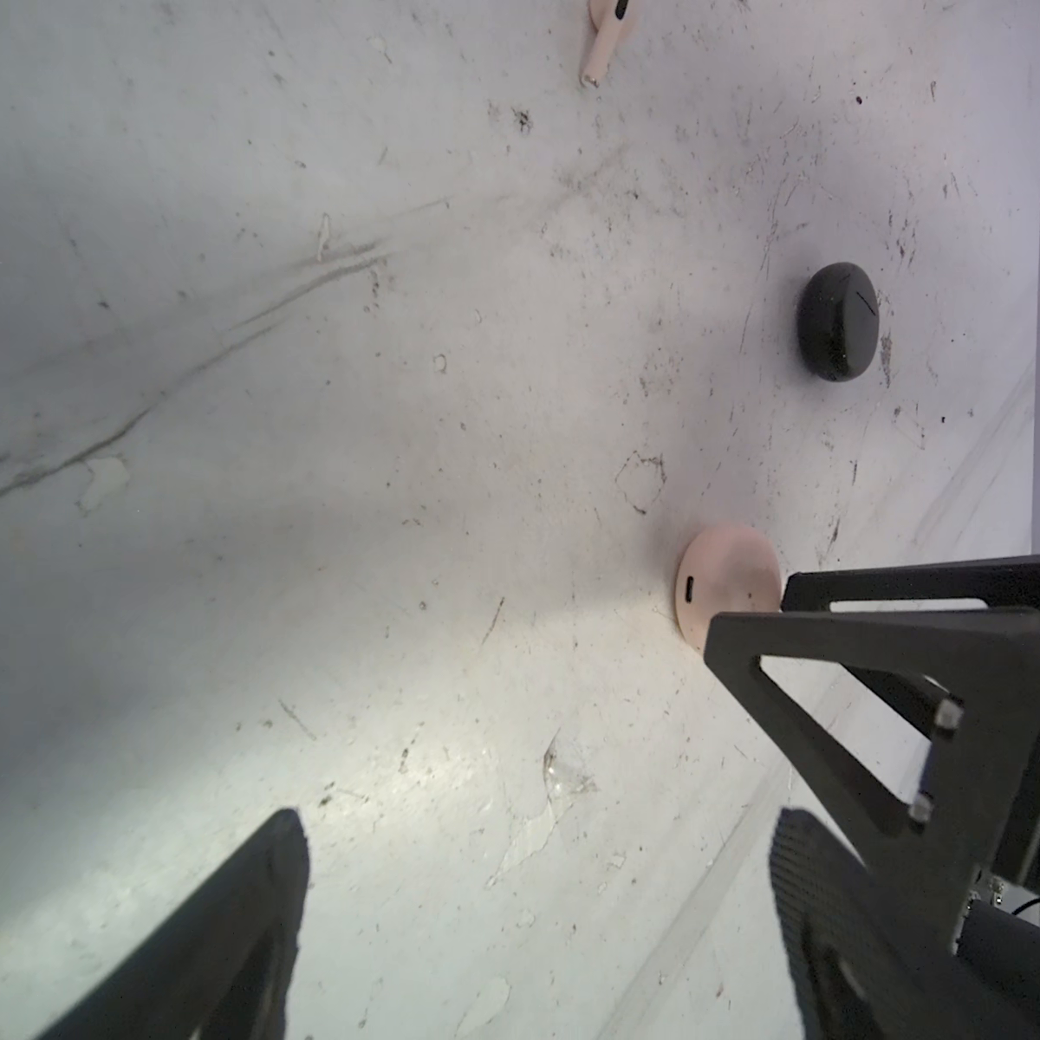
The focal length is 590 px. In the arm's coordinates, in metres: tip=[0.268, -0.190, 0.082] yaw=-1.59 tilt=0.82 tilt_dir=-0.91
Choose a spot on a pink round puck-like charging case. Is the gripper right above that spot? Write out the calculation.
Pink round puck-like charging case: pixel (723, 576)
Spot straight below the gripper: (383, 732)
Offset right in the picture: about 0.137 m
Offset up in the picture: about 0.028 m
Picture right, in the arm's axes = (cos(yaw), sin(yaw)) = (cos(-1.59), sin(-1.59)) = (-0.019, -1.000)
Picture up, in the arm's axes = (-sin(yaw), cos(yaw)) = (1.000, -0.019)
Move = offset right * picture right + offset up * picture up = 0.137 * (-0.019, -1.000) + 0.028 * (1.000, -0.019) = (0.025, -0.138) m
New position = tip + move = (0.268, -0.190) + (0.025, -0.138) = (0.293, -0.328) m
Distance to move = sqrt(0.025^2 + (-0.138)^2) = 0.140 m
Lined up (within 0.02 m)? 0.140 >= 0.02, so no
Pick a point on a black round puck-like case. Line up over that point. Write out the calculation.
Black round puck-like case: pixel (840, 322)
Spot straight below the gripper: (383, 732)
Offset right in the picture: about 0.199 m
Offset up in the picture: about 0.128 m
Picture right, in the arm's axes = (cos(yaw), sin(yaw)) = (cos(-1.59), sin(-1.59)) = (-0.019, -1.000)
Picture up, in the arm's axes = (-sin(yaw), cos(yaw)) = (1.000, -0.019)
Move = offset right * picture right + offset up * picture up = 0.199 * (-0.019, -1.000) + 0.128 * (1.000, -0.019) = (0.124, -0.201) m
New position = tip + move = (0.268, -0.190) + (0.124, -0.201) = (0.392, -0.391) m
Distance to move = sqrt(0.124^2 + (-0.201)^2) = 0.236 m
Lined up before the move (within 0.02 m)? 0.236 >= 0.02, so no
